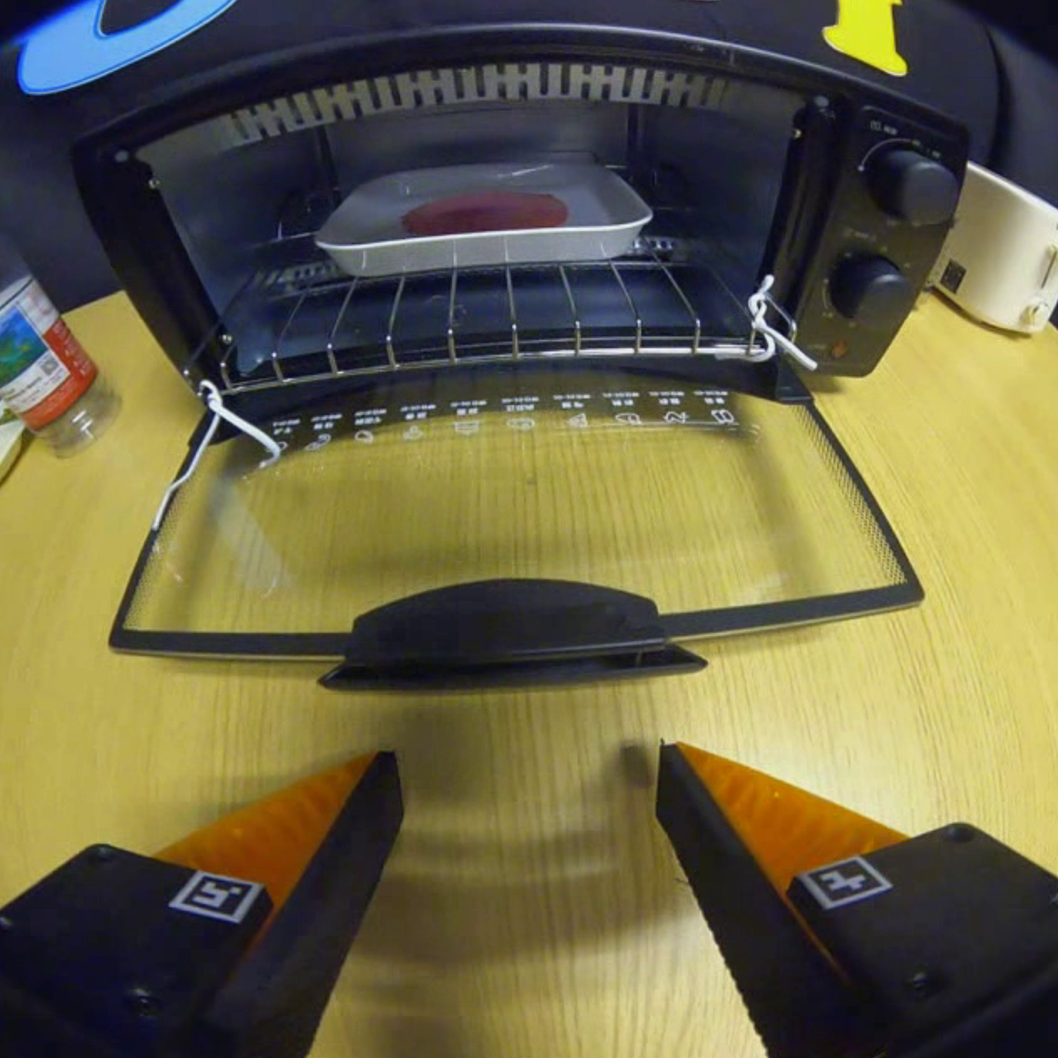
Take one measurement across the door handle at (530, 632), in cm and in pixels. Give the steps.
Physical size ≈ 8.9 cm
Edge pixels: (343, 640), (666, 627)
Size in pixels = sqrt((666 - 343)^2 + (640 - 627)^2) = 323 px
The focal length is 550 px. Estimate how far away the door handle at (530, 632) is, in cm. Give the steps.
Depth = focal length * physical size / size in pixels = 550 * 8.9 / 323 = 15.2 cm
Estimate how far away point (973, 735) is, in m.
0.146
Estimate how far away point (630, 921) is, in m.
0.128
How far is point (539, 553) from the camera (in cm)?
20.1
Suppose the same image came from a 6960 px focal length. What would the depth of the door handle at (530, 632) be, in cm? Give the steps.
Depth = focal length * physical size / size in pixels = 6960 * 8.9 / 323 = 191.8 cm
